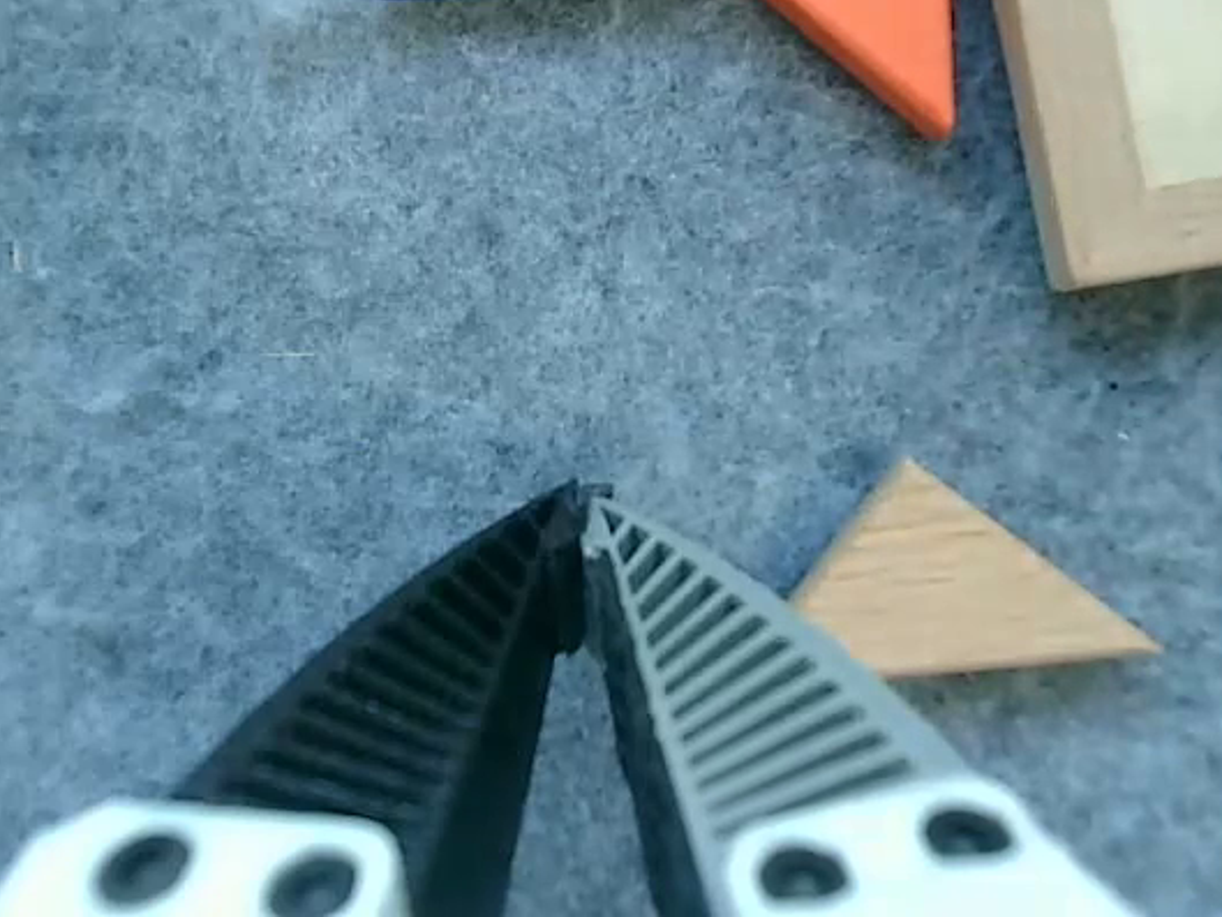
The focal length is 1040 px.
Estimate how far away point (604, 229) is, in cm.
13.0
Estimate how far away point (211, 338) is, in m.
0.14
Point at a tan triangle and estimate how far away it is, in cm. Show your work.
Pixel: (929, 587)
Edges: (937, 674), (1030, 550)
Span in the image = sqrt((1030 - 937)^2 + (674 - 550)^2) = 155 px
Real span ≈ 1.7 cm
Depth = focal length * real span / span in the image = 1040 * 1.7 / 155 = 11.4 cm
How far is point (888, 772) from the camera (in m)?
0.08
